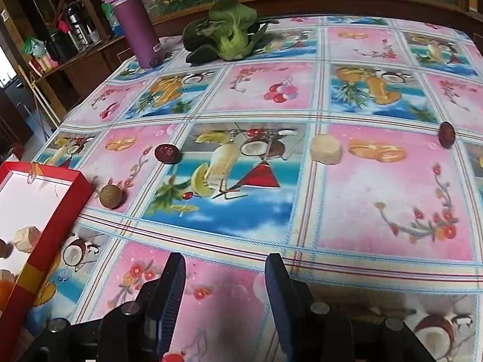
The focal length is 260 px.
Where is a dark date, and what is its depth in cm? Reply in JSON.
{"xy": [168, 153], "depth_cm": 23.9}
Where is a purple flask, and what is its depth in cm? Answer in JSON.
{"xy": [137, 25], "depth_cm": 41.1}
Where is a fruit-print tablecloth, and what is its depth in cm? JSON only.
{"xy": [373, 203], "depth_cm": 16.2}
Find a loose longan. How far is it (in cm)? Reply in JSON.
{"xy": [111, 196], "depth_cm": 22.1}
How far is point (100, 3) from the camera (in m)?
1.091
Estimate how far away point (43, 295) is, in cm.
18.4
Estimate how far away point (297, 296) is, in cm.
8.5
